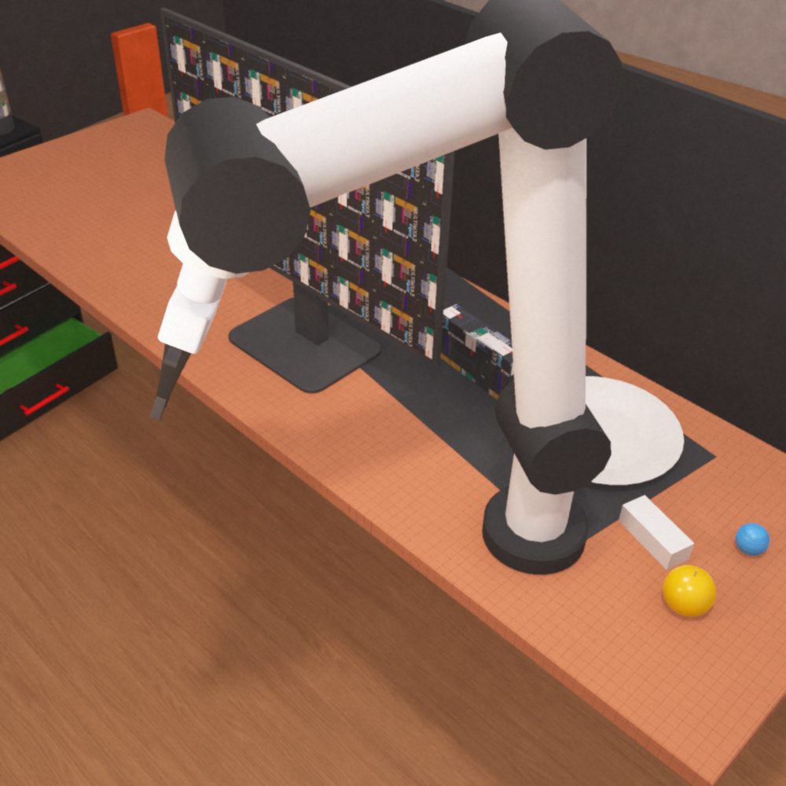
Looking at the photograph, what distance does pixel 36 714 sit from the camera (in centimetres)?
191.2

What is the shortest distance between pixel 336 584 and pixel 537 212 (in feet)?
4.605

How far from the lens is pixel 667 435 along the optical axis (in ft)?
4.757

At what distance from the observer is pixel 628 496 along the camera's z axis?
137.4 centimetres

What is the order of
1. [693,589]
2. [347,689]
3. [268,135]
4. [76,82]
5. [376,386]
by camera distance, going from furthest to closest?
[76,82]
[347,689]
[376,386]
[693,589]
[268,135]

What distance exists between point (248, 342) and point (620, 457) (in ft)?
2.054

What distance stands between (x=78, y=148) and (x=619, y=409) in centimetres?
134.6

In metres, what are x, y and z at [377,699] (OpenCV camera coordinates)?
(-0.031, 0.615, 1.956)

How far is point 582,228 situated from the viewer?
96.7 centimetres

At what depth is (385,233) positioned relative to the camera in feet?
4.380

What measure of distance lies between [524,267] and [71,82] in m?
3.270

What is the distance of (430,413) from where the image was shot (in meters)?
1.499

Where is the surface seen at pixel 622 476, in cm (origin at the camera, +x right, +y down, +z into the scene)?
(32.5, 11.9, 138.4)

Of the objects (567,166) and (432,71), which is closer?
(432,71)

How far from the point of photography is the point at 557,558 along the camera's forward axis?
1.243 m

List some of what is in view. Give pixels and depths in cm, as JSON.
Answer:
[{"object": "box", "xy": [476, 350], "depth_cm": 151.8}]

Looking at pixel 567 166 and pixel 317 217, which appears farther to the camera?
pixel 317 217

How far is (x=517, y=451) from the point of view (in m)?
1.164
